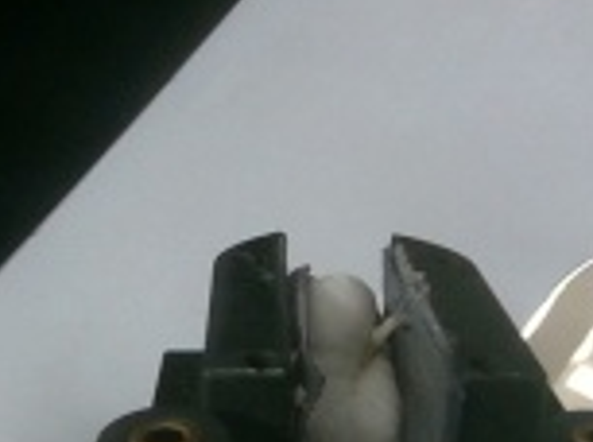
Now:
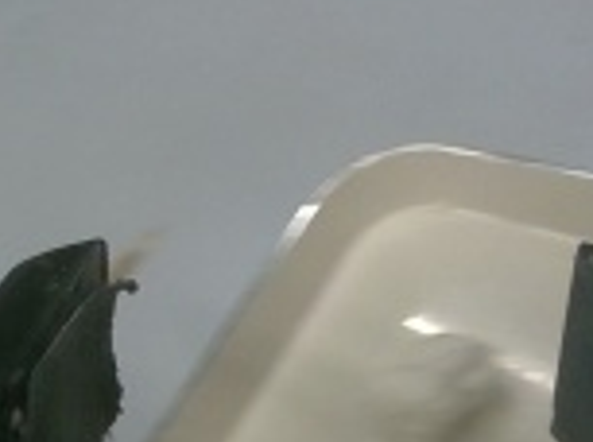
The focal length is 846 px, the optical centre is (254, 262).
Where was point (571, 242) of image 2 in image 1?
out of view
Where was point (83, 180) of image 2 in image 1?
[309, 242]
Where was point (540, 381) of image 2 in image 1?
out of view
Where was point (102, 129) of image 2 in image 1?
[325, 195]
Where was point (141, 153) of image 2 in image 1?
[366, 220]
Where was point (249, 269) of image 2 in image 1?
hidden
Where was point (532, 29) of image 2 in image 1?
out of view
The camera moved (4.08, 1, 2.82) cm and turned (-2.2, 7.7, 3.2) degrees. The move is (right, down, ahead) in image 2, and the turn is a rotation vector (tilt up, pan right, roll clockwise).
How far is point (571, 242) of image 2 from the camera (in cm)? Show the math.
Same point in image 1: out of view, so can't triangulate
Depth ≈ 20.9 cm
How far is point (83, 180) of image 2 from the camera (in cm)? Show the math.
Same point in image 1: (309, 242)
Lens distortion: small
Without the rotation = (309, 242) rotated by (2.2, -7.7, -3.2) degrees = (193, 210)
Shift in x = 193 - 83 = 110 px
Pixels from centre = 193 - 254 = -61 px
Depth = (focal length × move right - pixels from centre × move ahead) / shift = (846 × 4.08 - (-61) × 2.82) / 110 = (3451.68 - (-172.02)) / 110 = 3623.7 / 110 = 32.9 cm
